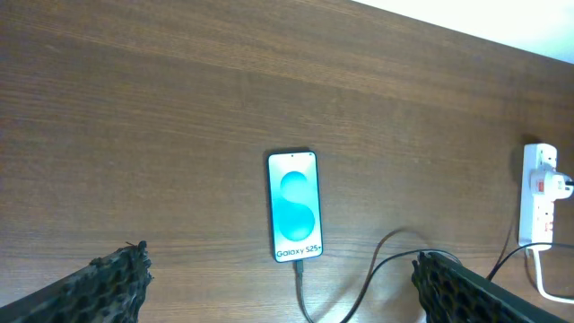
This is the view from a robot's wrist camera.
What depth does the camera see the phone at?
~428 millimeters.
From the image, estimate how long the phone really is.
~156 millimeters.
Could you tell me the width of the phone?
~75 millimeters.
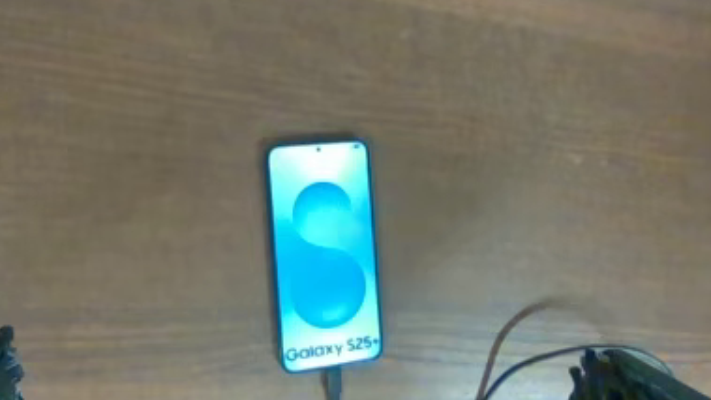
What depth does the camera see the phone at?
~428 millimeters.
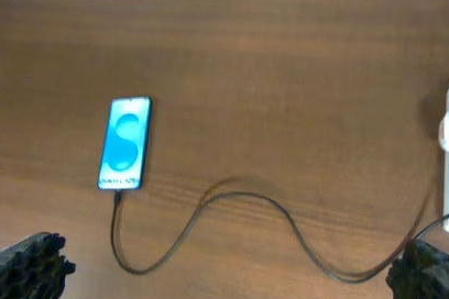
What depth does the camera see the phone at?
~610 millimeters.
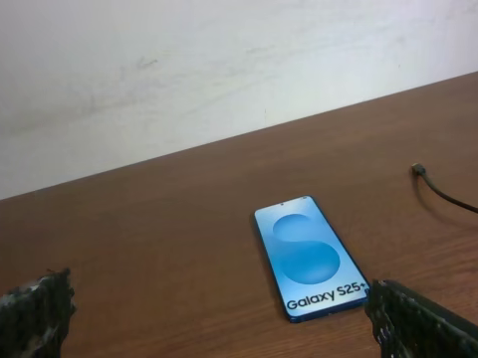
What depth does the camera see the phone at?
~293 millimeters.
